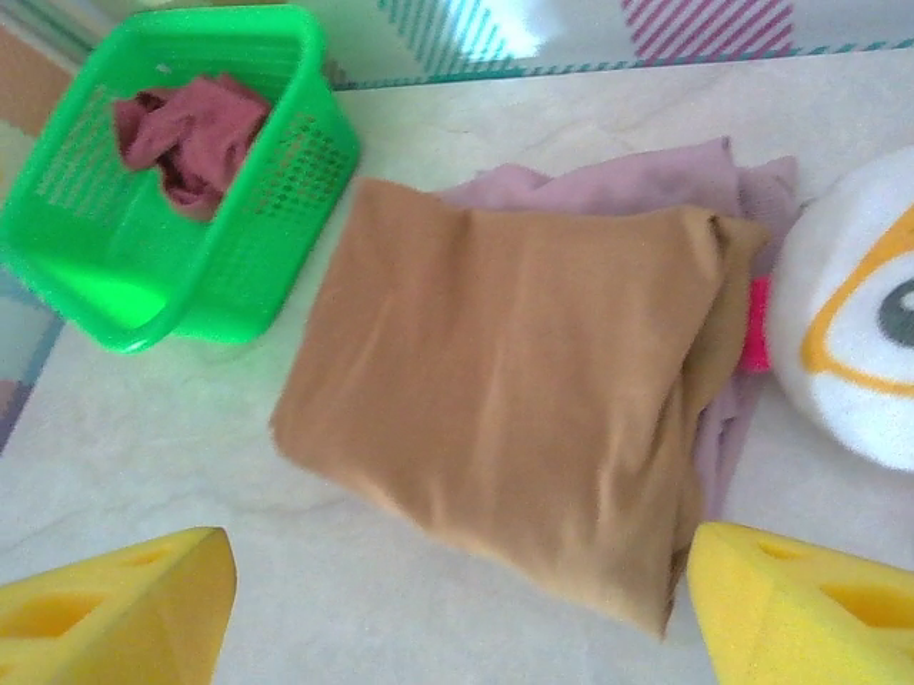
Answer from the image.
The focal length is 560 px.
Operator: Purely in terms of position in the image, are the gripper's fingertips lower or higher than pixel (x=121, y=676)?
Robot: The gripper's fingertips are higher in the image.
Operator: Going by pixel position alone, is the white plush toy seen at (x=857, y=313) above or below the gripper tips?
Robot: The white plush toy seen at (x=857, y=313) appears above the gripper tips in the frame.
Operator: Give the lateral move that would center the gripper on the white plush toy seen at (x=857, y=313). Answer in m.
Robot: I'd say 0.131 m to the right.
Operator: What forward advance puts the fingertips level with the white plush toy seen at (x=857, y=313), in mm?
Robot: Around 101 mm forward.
